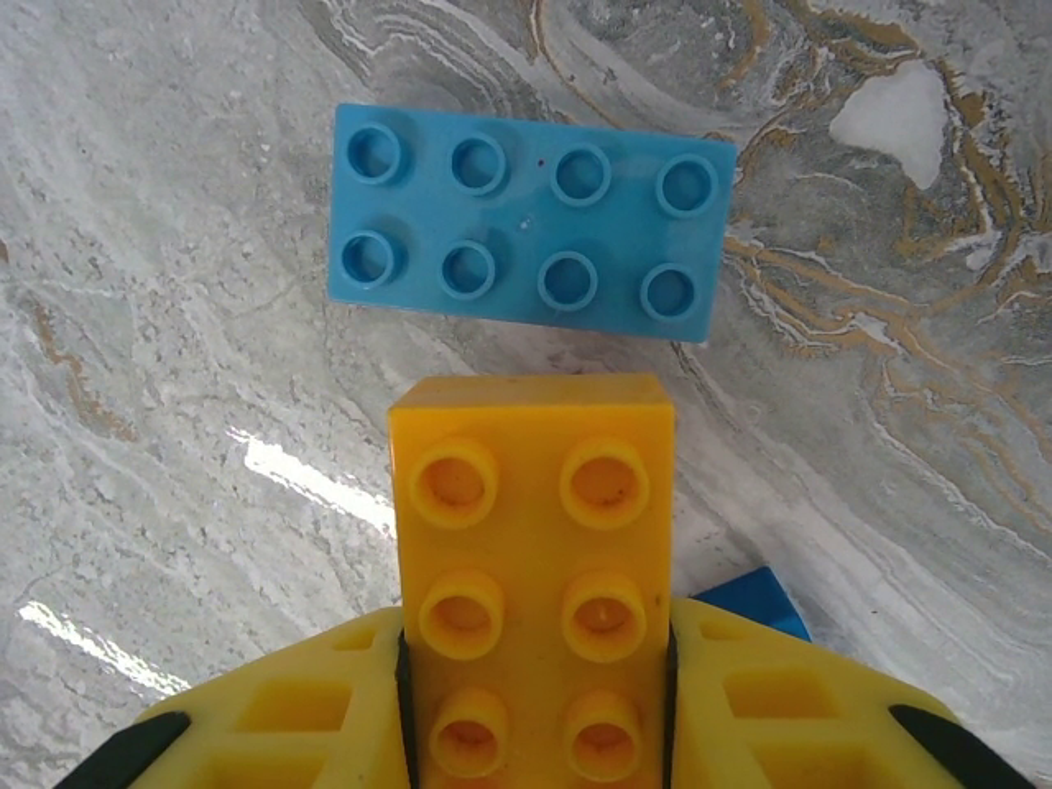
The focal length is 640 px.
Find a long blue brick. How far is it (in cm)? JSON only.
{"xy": [477, 217], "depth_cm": 10.2}
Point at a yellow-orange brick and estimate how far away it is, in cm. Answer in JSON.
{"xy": [535, 480], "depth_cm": 7.4}
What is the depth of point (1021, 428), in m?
0.124
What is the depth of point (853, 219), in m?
0.117
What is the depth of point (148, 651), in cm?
14.7
